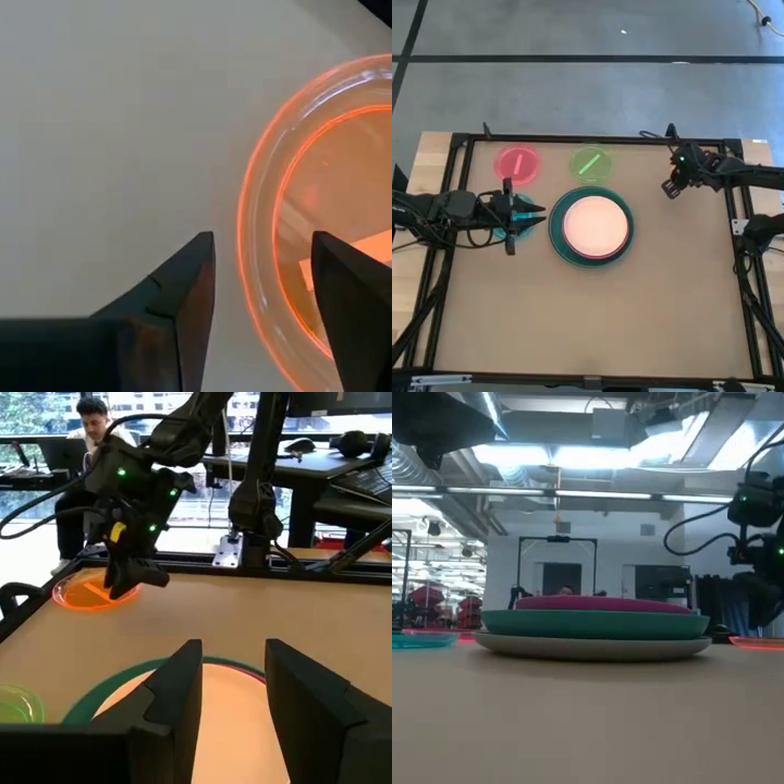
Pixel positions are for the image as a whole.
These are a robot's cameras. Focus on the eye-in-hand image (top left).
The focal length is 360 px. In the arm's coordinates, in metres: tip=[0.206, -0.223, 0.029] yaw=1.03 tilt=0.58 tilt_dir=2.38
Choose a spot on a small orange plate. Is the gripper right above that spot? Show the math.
Small orange plate: at (391, 235)
Going straight down, the gripper lands at: (242, 260)
Error right in the image ≈ 0.066 m
Error up in the image ≈ 0.010 m
Image right, in the arm's axes = (cos(yaw), sin(yaw)) = (cos(1.03), sin(1.03)) = (0.515, 0.857)
Image up, in the arm's axes = (-sin(yaw), cos(yaw)) = (-0.857, 0.515)
Move = error right × image right + error up × image up = 0.066 × (0.515, 0.857) + 0.010 × (-0.857, 0.515) = (0.025, 0.062) m
Target = tip + move = (0.206, -0.223) + (0.025, 0.062) = (0.231, -0.161) m
Distance to move = √(0.025² + 0.062²) = 0.067 m
Lined up (within 0.02 m)? 0.067 ≥ 0.02, so no
